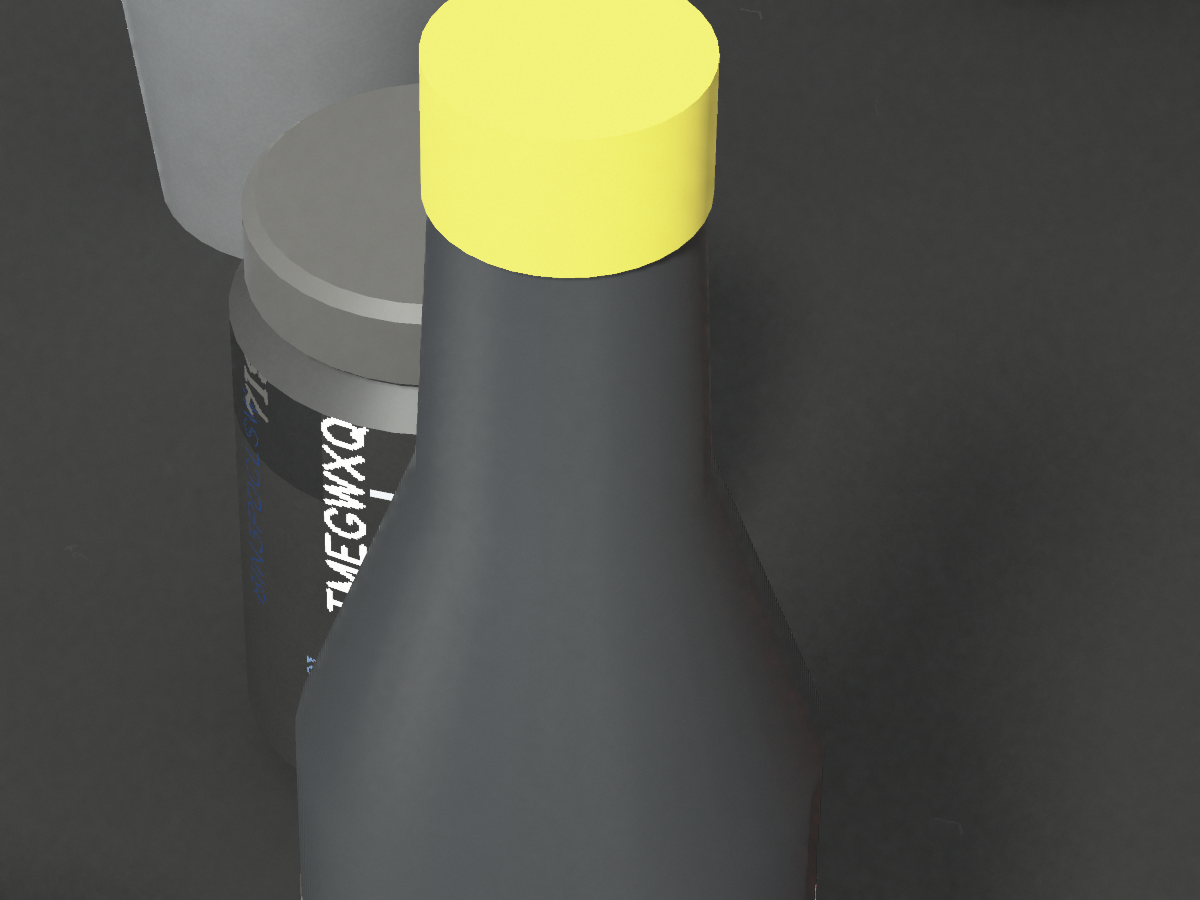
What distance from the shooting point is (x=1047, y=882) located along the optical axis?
2.239ft

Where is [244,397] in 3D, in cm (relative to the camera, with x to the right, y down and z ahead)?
(-5.2, -0.8, 65.4)

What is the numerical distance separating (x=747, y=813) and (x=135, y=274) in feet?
1.073

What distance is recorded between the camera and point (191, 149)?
78.4 cm

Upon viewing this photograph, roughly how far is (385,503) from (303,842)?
5.50 inches

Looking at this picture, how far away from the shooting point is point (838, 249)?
0.802 meters

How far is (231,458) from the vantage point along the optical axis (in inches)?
29.74

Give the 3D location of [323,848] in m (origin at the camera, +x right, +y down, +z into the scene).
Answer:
(-0.031, 0.044, 0.500)

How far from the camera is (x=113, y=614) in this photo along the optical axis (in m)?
0.725

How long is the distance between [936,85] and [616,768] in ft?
1.249

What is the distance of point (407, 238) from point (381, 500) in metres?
0.038

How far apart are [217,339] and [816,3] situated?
15.1 cm

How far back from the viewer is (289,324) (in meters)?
0.636

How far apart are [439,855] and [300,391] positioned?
0.542ft

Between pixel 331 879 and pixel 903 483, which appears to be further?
pixel 903 483

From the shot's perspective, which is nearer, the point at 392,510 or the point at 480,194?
the point at 480,194

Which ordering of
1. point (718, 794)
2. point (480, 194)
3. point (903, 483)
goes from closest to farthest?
point (480, 194) → point (718, 794) → point (903, 483)

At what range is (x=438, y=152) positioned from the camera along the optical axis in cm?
44.6

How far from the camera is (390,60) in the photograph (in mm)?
765

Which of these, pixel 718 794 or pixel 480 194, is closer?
pixel 480 194

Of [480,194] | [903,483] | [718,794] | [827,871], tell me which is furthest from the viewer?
[903,483]

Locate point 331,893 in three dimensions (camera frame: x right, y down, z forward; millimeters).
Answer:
(-30, 50, 502)

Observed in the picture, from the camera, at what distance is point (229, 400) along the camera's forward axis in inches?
30.20
